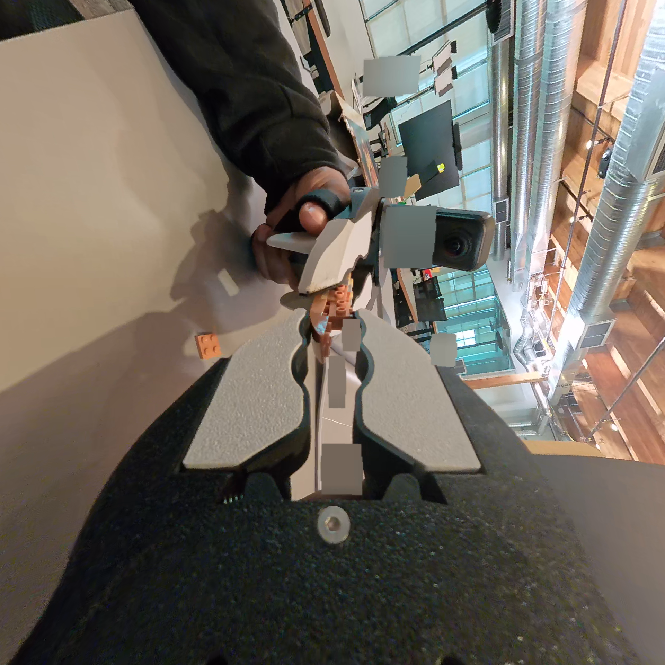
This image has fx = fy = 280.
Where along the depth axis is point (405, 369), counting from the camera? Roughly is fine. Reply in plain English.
It's roughly 0.09 metres from the lens.
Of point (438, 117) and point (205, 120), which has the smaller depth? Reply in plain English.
It looks like point (205, 120) is nearer.
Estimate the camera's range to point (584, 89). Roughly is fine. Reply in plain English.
That's 3.45 metres.
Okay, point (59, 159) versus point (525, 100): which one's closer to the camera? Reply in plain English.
It's point (59, 159).
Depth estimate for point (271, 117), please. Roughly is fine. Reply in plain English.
I'd say 0.24 metres.
